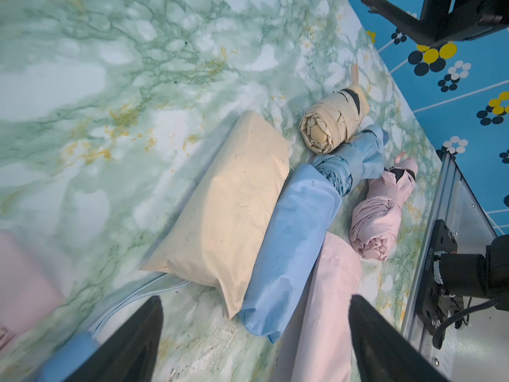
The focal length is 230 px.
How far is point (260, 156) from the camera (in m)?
0.237
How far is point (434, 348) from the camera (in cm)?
35.6
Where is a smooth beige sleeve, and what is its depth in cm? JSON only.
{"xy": [207, 252], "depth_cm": 17.8}
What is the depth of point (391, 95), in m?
0.497
